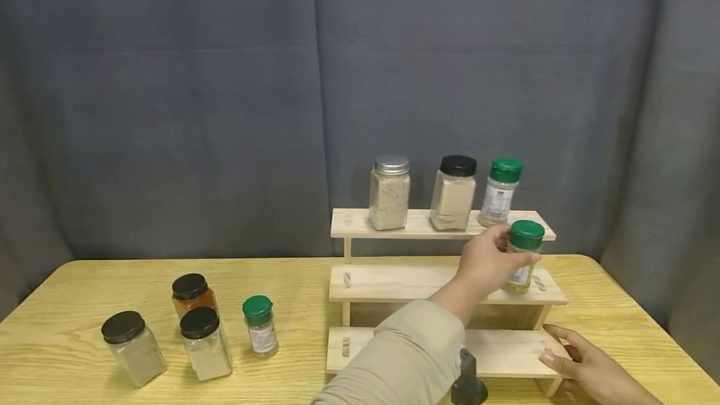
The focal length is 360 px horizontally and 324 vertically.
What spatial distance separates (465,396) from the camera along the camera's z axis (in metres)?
0.327

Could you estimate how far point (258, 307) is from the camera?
0.453 meters

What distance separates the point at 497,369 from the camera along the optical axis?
1.423 feet

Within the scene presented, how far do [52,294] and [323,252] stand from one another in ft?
1.486

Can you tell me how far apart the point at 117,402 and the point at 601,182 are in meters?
0.808

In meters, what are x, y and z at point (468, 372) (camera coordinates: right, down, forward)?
(0.094, 0.164, 0.322)

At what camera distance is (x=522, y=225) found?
431 millimetres

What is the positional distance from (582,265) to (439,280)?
369 mm

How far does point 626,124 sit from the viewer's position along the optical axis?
1.868ft

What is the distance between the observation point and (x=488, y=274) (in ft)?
1.236

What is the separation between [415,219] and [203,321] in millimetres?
304

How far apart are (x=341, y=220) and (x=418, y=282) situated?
0.137 meters

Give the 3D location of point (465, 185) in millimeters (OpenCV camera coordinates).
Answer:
(127, -23, 445)

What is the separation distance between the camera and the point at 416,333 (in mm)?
310

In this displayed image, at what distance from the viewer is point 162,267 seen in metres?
0.641

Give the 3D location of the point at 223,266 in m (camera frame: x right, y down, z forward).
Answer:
(-0.251, 0.130, 0.659)

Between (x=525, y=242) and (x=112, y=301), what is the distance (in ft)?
2.047

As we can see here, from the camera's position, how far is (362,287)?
0.463 metres
